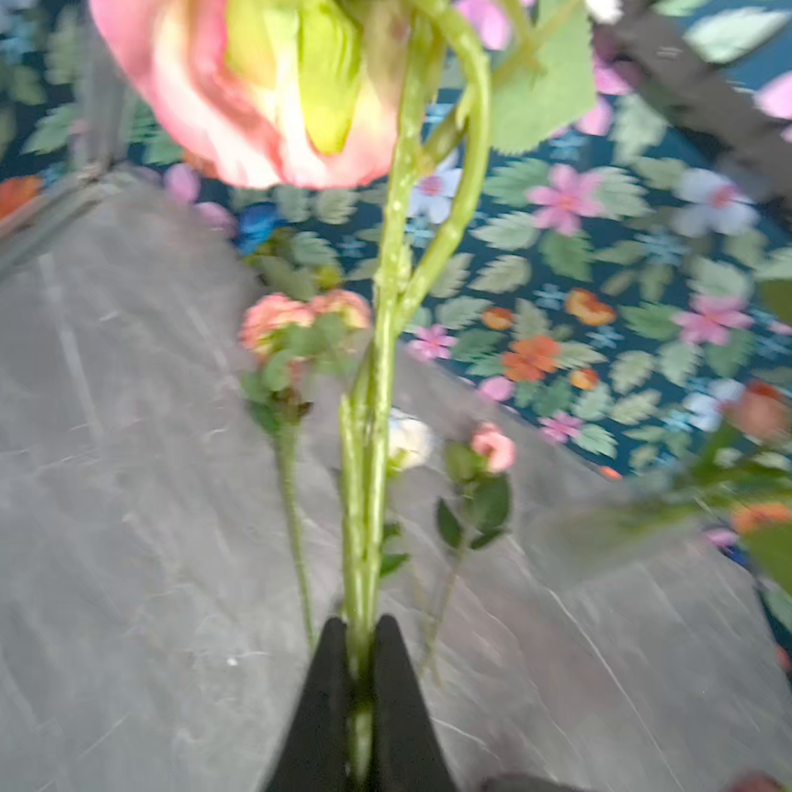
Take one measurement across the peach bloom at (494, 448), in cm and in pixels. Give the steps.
Physical size ≈ 5.7 cm
Edge pixels: (479, 426), (507, 468)
Size in the image = sqrt((507 - 479)^2 + (468 - 426)^2) = 50 px
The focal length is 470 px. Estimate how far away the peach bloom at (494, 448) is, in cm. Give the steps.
Depth = focal length * physical size / size in the image = 470 * 5.7 / 50 = 53.6 cm
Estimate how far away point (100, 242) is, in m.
0.479
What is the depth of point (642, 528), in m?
0.477
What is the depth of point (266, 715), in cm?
33.7
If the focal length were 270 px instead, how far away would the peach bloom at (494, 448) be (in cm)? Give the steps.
Depth = focal length * physical size / size in the image = 270 * 5.7 / 50 = 30.8 cm
